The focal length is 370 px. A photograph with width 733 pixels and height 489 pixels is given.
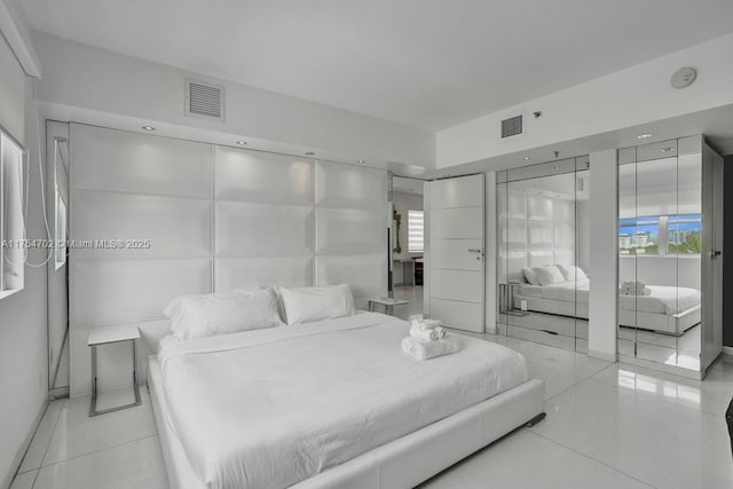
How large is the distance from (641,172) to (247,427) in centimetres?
422

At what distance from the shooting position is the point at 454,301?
539 centimetres

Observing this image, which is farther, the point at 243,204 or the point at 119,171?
the point at 243,204

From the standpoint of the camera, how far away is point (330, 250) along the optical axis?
437cm

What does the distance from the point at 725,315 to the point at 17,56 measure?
6.54 meters

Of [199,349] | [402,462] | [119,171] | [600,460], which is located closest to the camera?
[402,462]

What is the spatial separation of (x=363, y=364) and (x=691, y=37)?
3.34m

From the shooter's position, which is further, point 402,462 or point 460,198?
point 460,198

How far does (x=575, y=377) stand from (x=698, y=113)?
2434 millimetres

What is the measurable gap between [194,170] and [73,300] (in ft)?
4.83

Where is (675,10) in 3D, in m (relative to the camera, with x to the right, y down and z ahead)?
(2.01, -1.52, 2.39)

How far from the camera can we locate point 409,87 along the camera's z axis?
3578 millimetres

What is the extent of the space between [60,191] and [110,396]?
1717 millimetres

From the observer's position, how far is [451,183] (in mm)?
5430

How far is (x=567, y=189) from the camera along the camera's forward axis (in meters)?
4.36

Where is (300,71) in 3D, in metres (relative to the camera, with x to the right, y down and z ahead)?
(-0.58, -1.52, 3.23)

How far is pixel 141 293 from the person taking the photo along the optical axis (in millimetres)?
3252

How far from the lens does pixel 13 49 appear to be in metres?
2.01

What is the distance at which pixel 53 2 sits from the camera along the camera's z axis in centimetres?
231

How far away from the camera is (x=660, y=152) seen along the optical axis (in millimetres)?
3613

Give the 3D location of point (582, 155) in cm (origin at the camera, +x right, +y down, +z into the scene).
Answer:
(246, -102, 419)

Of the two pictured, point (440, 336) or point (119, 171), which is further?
point (119, 171)

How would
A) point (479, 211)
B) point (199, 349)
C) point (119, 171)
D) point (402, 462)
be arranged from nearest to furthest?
point (402, 462) < point (199, 349) < point (119, 171) < point (479, 211)
